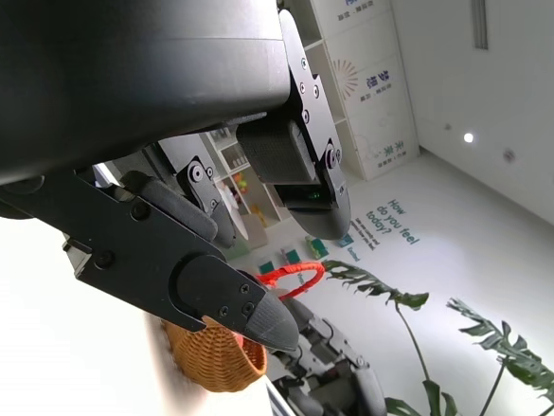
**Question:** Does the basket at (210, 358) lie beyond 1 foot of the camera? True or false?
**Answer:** True.

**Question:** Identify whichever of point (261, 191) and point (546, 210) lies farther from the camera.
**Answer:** Point (261, 191).

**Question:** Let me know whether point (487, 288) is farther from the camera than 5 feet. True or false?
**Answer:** True.

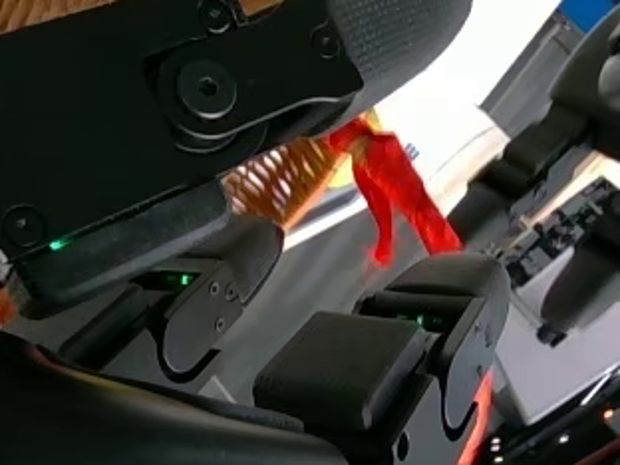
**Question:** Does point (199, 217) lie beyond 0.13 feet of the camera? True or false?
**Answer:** True.

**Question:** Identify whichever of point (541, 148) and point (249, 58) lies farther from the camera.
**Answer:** Point (541, 148).

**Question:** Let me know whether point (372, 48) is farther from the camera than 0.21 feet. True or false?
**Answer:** True.

